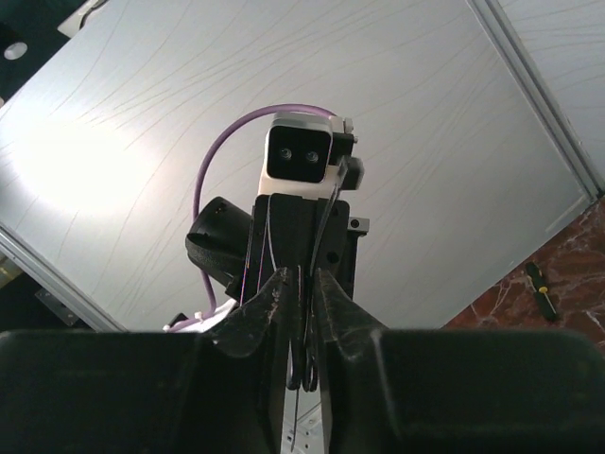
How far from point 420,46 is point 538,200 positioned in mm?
440

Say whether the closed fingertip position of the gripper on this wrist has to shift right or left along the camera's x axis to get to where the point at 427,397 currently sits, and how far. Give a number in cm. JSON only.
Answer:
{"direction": "right", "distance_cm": 1.6}

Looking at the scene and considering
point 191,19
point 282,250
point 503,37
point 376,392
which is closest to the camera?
point 376,392

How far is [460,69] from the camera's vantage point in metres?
0.761

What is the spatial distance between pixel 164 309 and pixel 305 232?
0.684 meters

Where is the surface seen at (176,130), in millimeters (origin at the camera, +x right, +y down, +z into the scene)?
(-253, -196, 727)

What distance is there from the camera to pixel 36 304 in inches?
32.19

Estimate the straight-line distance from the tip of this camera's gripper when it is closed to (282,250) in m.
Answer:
0.070

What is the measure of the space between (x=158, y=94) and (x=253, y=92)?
183mm

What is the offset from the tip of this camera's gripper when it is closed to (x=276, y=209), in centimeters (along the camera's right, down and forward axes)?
(-1.2, -3.1, 8.3)

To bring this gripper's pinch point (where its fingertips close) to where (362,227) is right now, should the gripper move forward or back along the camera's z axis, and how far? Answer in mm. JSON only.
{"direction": "forward", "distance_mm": 107}

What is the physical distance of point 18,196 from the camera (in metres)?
0.730

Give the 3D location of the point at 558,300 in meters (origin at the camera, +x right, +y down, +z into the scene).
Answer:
(0.467, 0.130, 0.677)

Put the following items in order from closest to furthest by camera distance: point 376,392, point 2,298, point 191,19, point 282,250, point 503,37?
point 376,392 < point 282,250 < point 191,19 < point 503,37 < point 2,298

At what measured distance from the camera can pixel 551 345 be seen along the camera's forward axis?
0.114ft

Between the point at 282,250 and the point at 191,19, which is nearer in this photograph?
the point at 282,250

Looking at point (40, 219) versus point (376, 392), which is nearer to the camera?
point (376, 392)

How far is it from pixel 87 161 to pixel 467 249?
0.834m

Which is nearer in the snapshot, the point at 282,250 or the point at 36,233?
the point at 282,250

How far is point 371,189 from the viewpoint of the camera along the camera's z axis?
80.2 cm

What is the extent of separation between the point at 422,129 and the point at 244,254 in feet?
1.983

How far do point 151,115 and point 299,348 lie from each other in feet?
2.243

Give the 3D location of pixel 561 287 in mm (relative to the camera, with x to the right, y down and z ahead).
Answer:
(485, 108, 692)

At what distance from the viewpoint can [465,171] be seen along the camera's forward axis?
81.2 cm

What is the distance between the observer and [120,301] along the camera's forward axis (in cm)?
80.0

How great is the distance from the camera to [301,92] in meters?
0.742

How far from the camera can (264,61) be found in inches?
28.33
